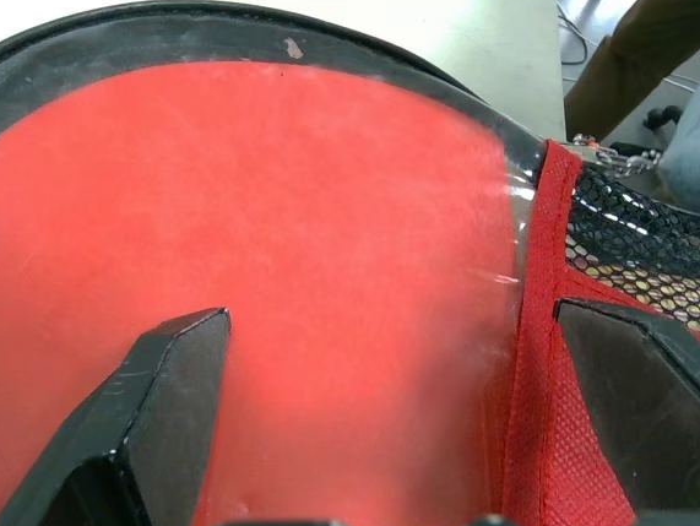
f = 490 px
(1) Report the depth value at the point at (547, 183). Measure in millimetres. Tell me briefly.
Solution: The camera is 141 millimeters from the point at (547, 183).
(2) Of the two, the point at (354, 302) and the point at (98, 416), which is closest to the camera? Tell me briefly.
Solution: Closer: the point at (98, 416)
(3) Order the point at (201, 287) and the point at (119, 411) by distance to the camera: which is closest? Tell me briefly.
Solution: I'd say the point at (119, 411).
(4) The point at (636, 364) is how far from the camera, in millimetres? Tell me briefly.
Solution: Close to 76 millimeters.
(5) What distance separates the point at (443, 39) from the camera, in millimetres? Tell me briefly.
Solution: I'd estimate 201 millimeters.
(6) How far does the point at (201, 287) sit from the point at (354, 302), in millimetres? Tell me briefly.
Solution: Roughly 36 millimeters.
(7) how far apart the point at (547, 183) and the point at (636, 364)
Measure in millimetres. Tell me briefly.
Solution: It's about 77 millimeters.
